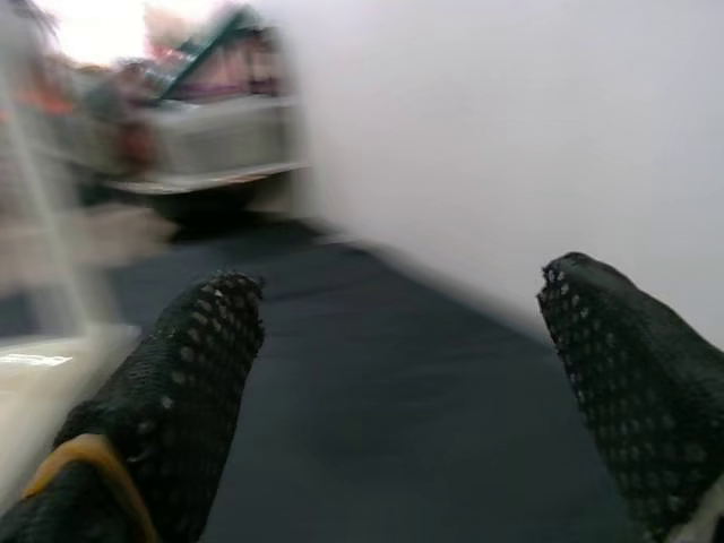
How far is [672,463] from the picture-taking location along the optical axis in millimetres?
63

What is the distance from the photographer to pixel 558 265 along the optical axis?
0.092 metres

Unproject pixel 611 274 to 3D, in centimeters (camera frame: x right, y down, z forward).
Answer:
(4.5, 0.1, 8.3)

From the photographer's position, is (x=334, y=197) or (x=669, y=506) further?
(x=334, y=197)

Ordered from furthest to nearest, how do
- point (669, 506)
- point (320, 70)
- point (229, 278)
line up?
point (320, 70) → point (229, 278) → point (669, 506)

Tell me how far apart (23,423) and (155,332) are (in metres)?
0.359

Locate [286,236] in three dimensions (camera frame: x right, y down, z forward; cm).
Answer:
(-12.9, -5.1, 78.3)

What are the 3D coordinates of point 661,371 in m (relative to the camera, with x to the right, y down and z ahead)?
(0.041, 0.014, 0.063)

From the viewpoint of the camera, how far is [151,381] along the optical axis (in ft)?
0.204

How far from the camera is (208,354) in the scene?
0.243ft

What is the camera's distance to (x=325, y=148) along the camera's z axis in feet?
2.646

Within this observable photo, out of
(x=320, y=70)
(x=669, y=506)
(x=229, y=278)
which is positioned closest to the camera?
(x=669, y=506)

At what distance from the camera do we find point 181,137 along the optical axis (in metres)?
0.874

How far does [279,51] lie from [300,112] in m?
0.121

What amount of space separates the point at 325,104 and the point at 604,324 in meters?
0.769

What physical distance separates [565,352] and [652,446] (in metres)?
0.026

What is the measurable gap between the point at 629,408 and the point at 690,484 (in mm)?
12

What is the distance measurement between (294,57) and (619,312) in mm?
850

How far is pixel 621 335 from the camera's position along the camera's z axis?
2.83 inches

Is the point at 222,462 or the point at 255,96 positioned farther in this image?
the point at 255,96

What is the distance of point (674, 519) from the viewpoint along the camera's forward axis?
2.49 inches

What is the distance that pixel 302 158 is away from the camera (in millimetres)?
879
